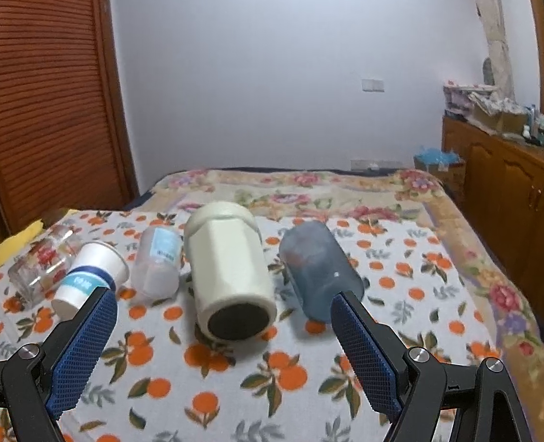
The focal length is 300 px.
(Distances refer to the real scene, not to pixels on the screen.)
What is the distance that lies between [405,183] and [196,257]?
1.249 metres

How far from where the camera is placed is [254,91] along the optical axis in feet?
6.694

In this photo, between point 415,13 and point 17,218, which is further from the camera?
point 415,13

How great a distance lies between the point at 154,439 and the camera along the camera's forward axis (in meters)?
0.166

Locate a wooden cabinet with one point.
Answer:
(532,208)

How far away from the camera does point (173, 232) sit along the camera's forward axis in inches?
14.00

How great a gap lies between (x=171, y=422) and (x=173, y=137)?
7.660ft

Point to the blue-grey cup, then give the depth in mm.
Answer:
(316, 271), 270 mm

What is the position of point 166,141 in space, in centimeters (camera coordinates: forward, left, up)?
(226.7, 85.2, 65.0)

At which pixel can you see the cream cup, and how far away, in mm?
(232, 271), 248 mm

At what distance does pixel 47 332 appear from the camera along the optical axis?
0.242m

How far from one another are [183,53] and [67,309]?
7.255ft

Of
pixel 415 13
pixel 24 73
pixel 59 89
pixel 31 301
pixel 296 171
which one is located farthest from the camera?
pixel 415 13

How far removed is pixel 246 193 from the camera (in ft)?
4.220

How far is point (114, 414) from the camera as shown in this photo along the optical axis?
7.05 inches

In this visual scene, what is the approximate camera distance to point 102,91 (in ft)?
3.613

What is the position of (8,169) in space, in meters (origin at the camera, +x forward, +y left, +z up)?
(0.638, 0.801, 0.156)

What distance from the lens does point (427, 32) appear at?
1.687 m

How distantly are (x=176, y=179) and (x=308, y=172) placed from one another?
26.32 inches

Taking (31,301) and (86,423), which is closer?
(86,423)
